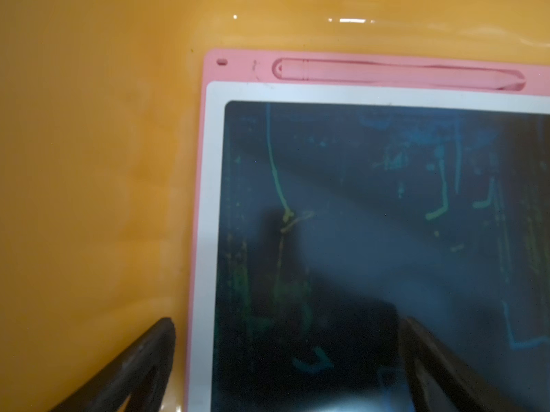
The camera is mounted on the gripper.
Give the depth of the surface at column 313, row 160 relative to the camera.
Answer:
around 9.9 centimetres
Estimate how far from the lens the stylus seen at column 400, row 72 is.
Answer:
around 10.5 centimetres
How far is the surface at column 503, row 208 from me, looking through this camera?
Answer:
around 9.8 centimetres
